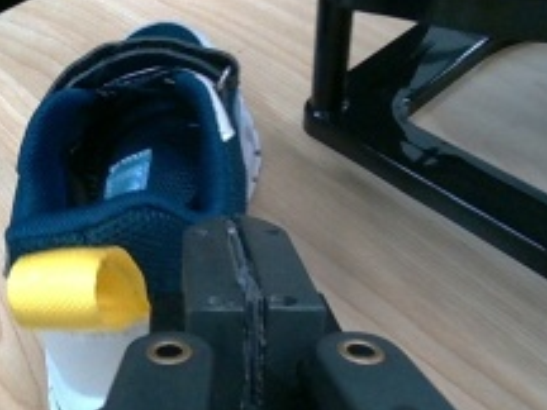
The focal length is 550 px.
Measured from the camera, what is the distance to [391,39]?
34.6cm

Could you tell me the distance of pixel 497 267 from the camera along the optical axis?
0.238 meters

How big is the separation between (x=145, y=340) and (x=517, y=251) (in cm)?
20.2

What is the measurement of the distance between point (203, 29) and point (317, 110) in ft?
0.409

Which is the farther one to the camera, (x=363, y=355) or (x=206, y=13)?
(x=206, y=13)

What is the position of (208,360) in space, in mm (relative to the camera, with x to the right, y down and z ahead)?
(-8, 20, 68)

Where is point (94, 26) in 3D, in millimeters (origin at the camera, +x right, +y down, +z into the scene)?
(-125, -125, 375)

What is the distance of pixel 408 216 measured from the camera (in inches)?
10.09

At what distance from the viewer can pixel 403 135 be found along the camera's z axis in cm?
27.3

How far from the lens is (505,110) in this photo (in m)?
0.300

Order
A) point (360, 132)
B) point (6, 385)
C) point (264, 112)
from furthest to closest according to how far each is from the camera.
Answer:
point (264, 112)
point (360, 132)
point (6, 385)

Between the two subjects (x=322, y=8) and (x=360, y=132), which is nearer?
(x=322, y=8)

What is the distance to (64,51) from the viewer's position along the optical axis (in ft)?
1.171

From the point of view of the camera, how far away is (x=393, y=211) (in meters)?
0.259

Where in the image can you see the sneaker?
(143, 165)

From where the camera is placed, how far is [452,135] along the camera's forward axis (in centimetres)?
28.9

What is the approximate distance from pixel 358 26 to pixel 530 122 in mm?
119
